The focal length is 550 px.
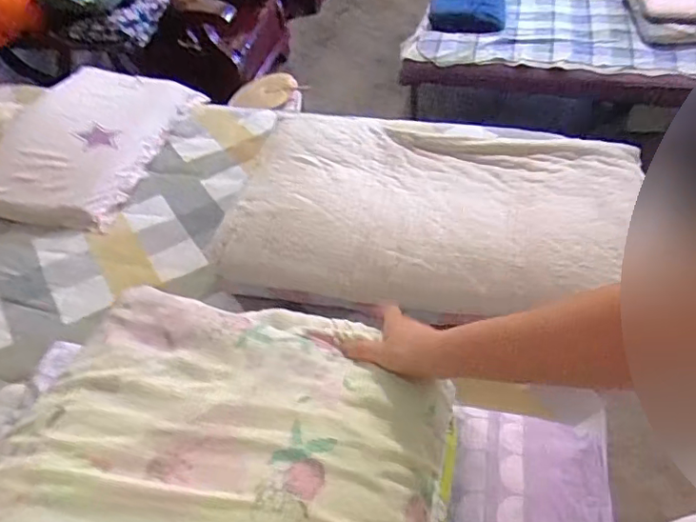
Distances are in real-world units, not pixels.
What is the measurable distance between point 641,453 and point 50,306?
144.6 centimetres

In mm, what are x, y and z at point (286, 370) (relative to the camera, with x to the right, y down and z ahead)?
(-61, 109, 565)

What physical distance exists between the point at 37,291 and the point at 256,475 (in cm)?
103.5

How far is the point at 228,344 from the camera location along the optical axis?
1.951 feet

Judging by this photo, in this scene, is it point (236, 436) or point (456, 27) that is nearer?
point (236, 436)

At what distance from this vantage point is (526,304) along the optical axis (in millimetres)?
992

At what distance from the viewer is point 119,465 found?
50.0 cm

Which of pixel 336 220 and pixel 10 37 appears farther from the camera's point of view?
pixel 10 37

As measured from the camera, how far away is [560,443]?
83.4 cm

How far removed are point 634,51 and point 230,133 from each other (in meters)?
1.532

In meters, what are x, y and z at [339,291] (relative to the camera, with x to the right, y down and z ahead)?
(-0.015, 0.057, 1.066)

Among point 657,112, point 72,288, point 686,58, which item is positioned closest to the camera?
point 72,288

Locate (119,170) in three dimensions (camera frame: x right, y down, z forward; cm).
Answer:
(-61.4, -24.5, 151.2)

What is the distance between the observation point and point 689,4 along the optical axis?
2.049 metres

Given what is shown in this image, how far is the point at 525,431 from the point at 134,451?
57.9 cm

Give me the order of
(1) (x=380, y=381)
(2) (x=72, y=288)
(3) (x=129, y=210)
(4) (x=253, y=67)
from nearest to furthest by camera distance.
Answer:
(1) (x=380, y=381) → (2) (x=72, y=288) → (3) (x=129, y=210) → (4) (x=253, y=67)

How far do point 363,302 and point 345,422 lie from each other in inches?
21.92

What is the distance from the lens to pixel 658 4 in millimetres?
1989

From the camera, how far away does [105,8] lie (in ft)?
6.107

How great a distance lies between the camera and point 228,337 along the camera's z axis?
59.9 centimetres

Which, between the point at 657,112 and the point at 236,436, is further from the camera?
the point at 657,112

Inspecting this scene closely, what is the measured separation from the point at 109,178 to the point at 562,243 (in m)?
1.158

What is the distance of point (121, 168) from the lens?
1520 millimetres
